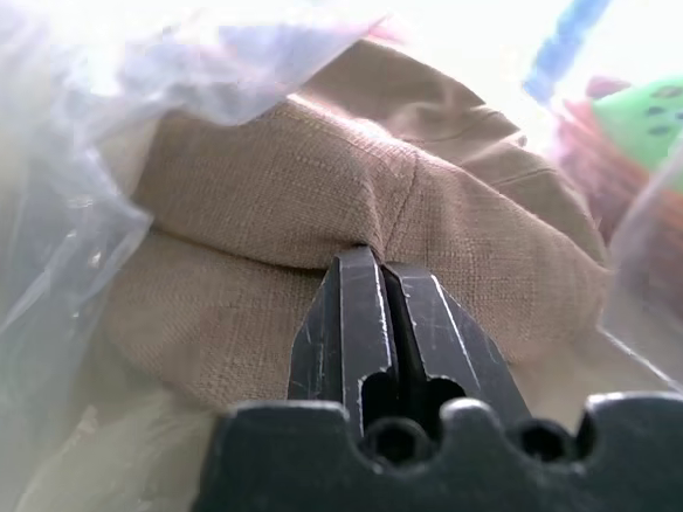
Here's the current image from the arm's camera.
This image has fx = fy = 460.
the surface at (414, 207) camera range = 12.0 centimeters
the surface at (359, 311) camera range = 7.5 centimeters
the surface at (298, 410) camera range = 5.9 centimeters
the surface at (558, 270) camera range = 14.2 centimeters
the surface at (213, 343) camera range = 10.3 centimeters
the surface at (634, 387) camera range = 16.4 centimeters
